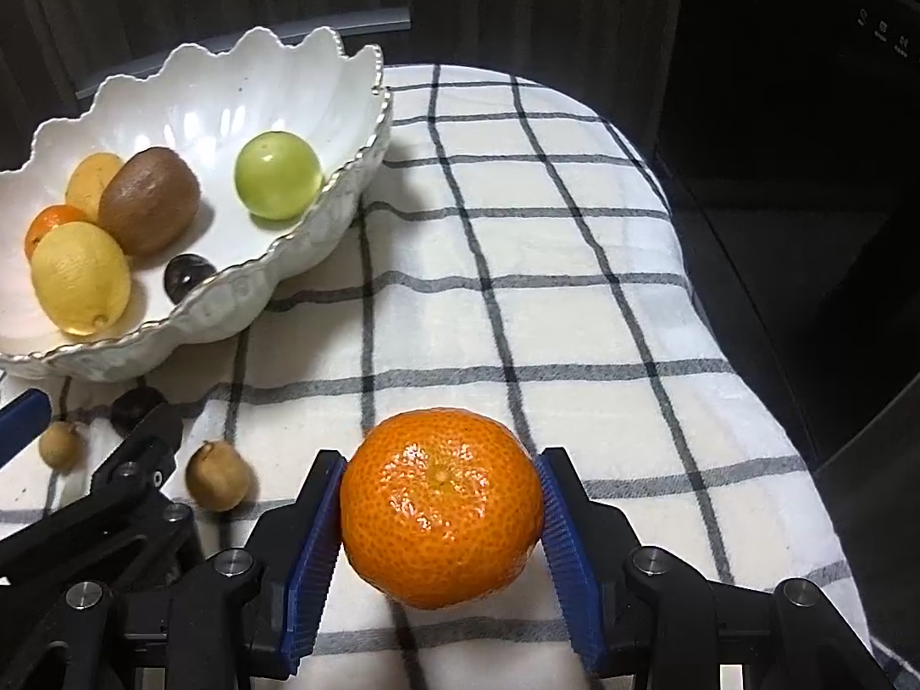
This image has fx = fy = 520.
> Estimate the tangerine at (439, 497)'s real width, not how big it looks in the image. I need it in cm. Number only.
4.1
> Given the small brown fruit at (218, 477) and the white scalloped bowl, return the one farther from the camera.
white scalloped bowl
> Please give distance of the checked cloth at (505, 275) from the small brown fruit at (218, 477). I need it in cm. Number only.
16.0
> Distance of the checked cloth from the lens, in cm? Number only.
25.3
